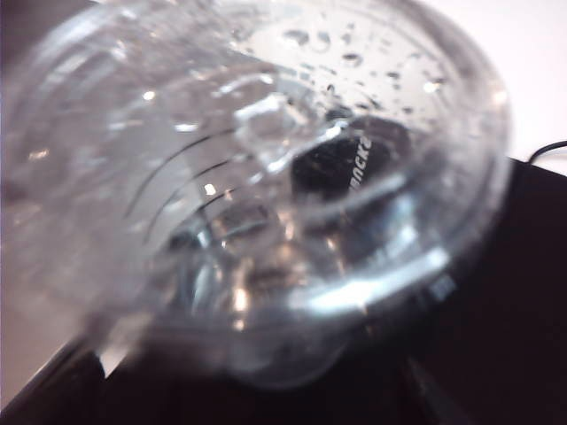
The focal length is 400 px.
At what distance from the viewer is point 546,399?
0.14 m

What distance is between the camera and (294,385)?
14.5 cm

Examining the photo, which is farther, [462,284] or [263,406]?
[462,284]

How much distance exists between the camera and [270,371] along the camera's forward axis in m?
0.15

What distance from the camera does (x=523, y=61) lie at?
0.26m

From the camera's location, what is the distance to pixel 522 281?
0.538 feet

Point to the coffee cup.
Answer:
[267, 177]

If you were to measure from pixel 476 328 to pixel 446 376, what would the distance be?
2.3 centimetres

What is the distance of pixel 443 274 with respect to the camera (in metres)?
0.17

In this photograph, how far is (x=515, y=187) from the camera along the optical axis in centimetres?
19.3

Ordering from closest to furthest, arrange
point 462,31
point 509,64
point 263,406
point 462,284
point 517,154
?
point 263,406
point 462,284
point 517,154
point 509,64
point 462,31

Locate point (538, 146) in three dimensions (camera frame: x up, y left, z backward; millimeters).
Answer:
(34, -132, -214)

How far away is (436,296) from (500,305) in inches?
0.94

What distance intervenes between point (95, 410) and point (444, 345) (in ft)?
0.39

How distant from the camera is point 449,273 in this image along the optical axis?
168 mm

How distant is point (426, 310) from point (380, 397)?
3.8 cm

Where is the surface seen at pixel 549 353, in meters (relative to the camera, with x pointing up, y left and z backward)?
(-0.052, -0.095, -0.147)

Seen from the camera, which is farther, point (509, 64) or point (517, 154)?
point (509, 64)
